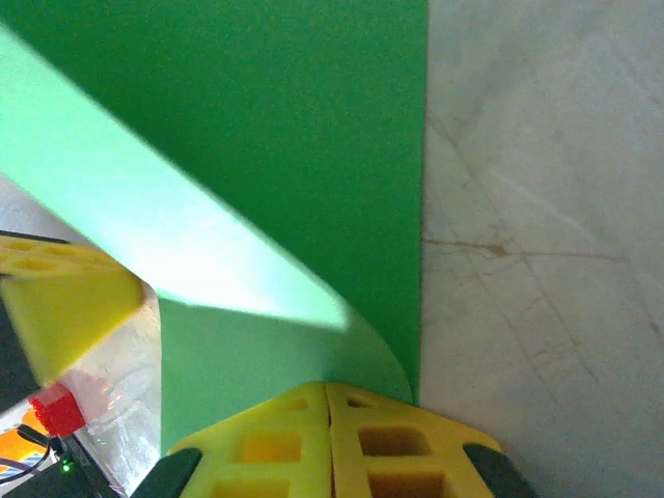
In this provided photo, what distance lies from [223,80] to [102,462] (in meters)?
0.36

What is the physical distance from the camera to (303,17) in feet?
0.20

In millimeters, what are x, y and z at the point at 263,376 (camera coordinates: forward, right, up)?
(102, -16, -32)

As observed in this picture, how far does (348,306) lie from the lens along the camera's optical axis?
2.97 inches

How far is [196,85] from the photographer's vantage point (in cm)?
7.7

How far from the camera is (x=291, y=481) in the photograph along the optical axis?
5.7 cm

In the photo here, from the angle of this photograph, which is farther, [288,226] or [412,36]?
[288,226]

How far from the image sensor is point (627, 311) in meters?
0.04

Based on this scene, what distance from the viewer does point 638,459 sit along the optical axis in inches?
1.78

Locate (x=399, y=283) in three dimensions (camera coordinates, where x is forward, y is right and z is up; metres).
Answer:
(0.067, 0.012, -0.005)

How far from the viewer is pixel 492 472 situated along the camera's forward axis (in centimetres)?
5.6

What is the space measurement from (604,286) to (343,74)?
45mm

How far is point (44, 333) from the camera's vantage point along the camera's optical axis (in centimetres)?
11.8

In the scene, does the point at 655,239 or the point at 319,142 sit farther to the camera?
the point at 319,142

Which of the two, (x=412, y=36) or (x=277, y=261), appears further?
(x=277, y=261)

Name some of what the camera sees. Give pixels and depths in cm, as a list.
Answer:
- paper (291, 125): 7.0 cm

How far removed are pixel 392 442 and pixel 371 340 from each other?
0.02 metres

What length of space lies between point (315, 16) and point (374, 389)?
2.58 inches
